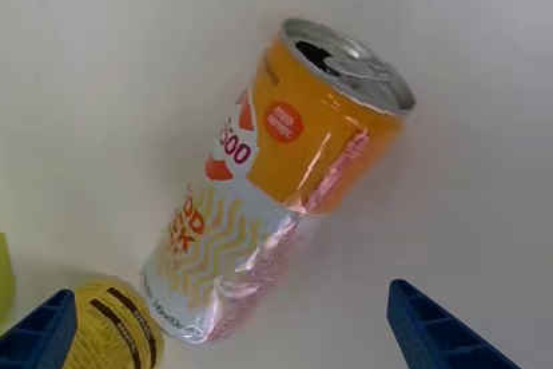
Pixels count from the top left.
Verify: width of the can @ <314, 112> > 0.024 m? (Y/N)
Y.
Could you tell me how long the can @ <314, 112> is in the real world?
Probably 0.136 m.
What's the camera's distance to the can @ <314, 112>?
That's 0.159 m.
